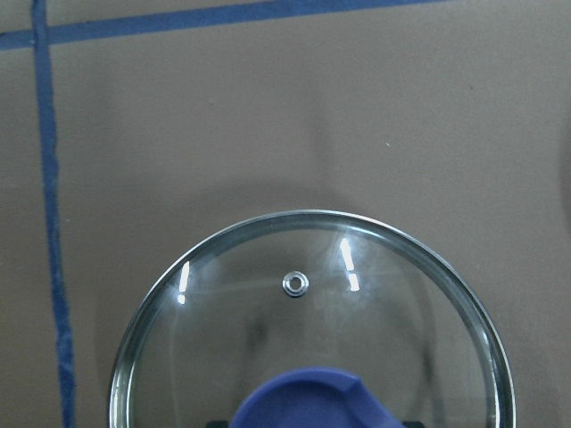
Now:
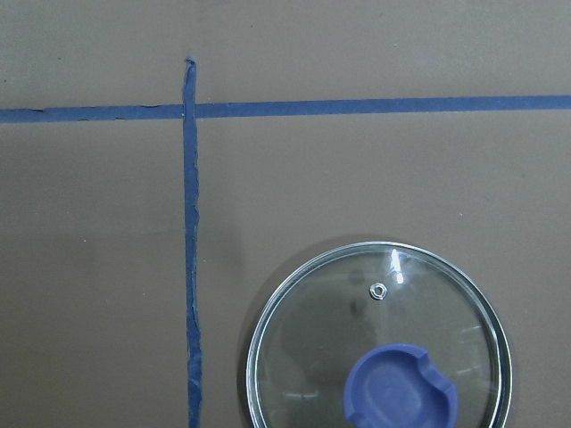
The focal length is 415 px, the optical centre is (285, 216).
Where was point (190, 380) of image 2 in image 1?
[60, 363]
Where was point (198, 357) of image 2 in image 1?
[68, 336]
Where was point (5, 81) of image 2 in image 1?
out of view
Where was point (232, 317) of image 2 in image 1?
[104, 288]
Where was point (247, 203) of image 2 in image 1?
[115, 147]
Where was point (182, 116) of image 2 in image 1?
[32, 44]
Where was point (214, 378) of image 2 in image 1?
[87, 361]
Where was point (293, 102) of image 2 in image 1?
[165, 13]
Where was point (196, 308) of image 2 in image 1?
[62, 277]
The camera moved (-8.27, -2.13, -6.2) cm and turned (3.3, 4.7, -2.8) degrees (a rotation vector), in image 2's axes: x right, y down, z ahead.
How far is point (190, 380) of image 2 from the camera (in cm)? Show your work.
Same point in image 1: (60, 363)
Lens distortion: small
With the camera's turn undone = (60, 363) rotated by (-3.3, -4.7, 2.8) degrees = (0, 386)
Disparity in x = 0 − 190 = -190 px
Pixels from centre = 0 − 285 = -285 px
Depth = (focal length × move right − pixels from centre × move ahead) ÷ disparity = (415 × (-8.27) − (-285) × (-6.2)) ÷ (-190) = (-3432.05 − 1767) ÷ (-190) = -5199.05 ÷ (-190) = 27.4 cm
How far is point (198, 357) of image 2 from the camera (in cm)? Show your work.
Same point in image 1: (68, 336)
Lens distortion: small
With the camera's turn undone = (68, 336) rotated by (-3.3, -4.7, 2.8) degrees = (11, 357)
Disparity in x = 11 − 198 = -187 px
Pixels from centre = 11 − 285 = -274 px
Depth = (focal length × move right − pixels from centre × move ahead) ÷ disparity = (415 × (-8.27) − (-274) × (-6.2)) ÷ (-187) = (-3432.05 − 1698.8) ÷ (-187) = -5130.85 ÷ (-187) = 27.4 cm
